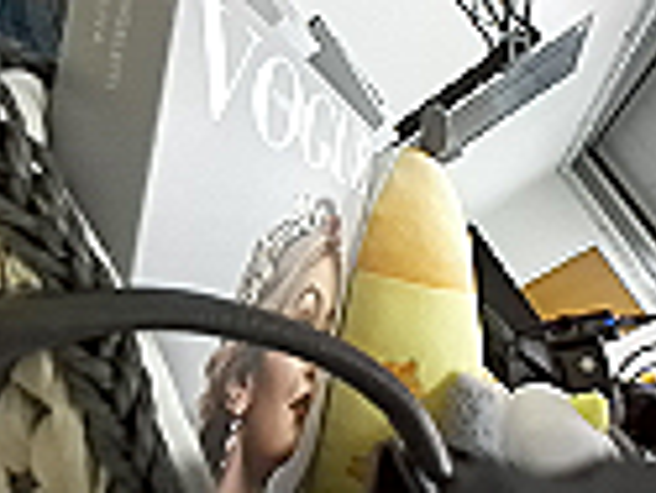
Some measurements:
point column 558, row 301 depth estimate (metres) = 3.47
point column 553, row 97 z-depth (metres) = 2.02
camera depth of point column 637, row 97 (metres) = 2.69
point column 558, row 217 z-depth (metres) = 3.53
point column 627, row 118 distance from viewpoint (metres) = 2.90
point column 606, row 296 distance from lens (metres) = 3.37
